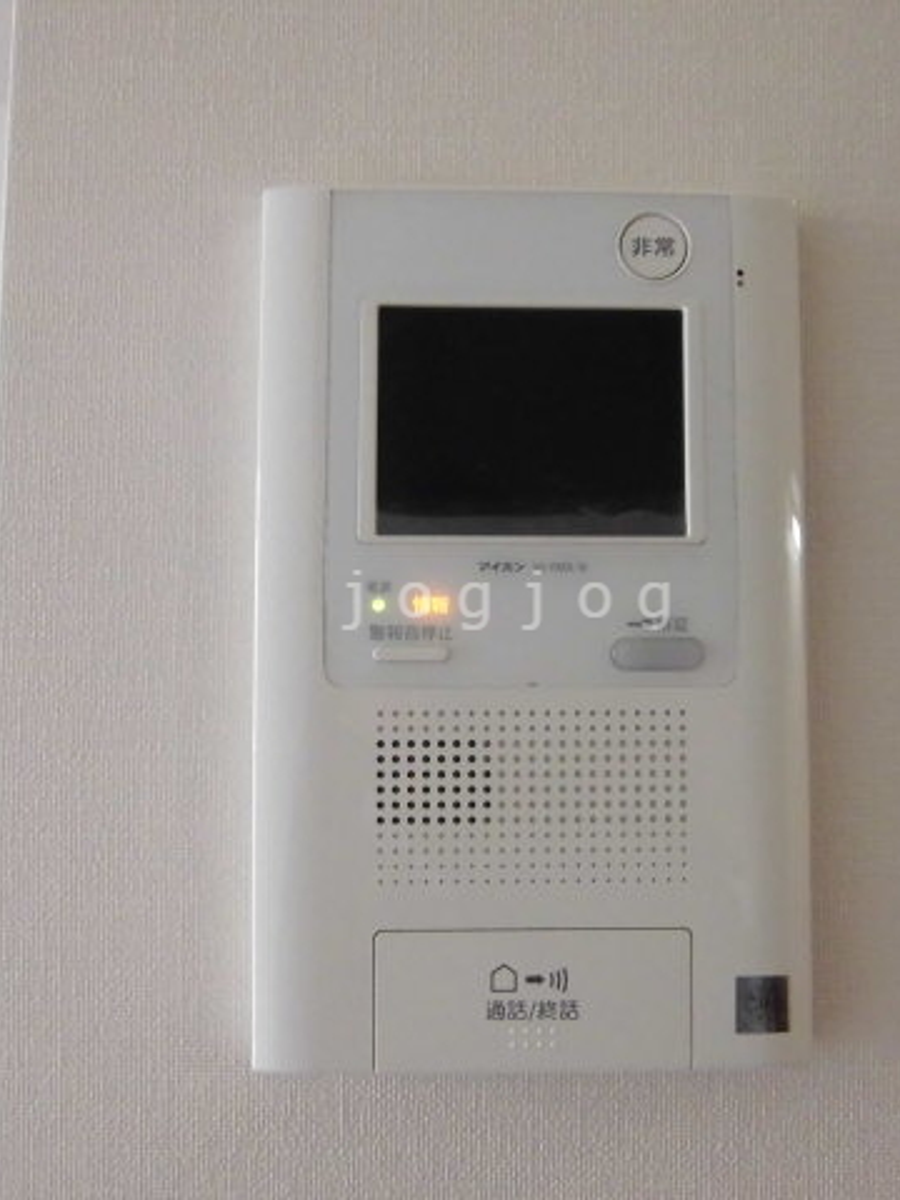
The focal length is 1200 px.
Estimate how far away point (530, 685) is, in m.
0.295
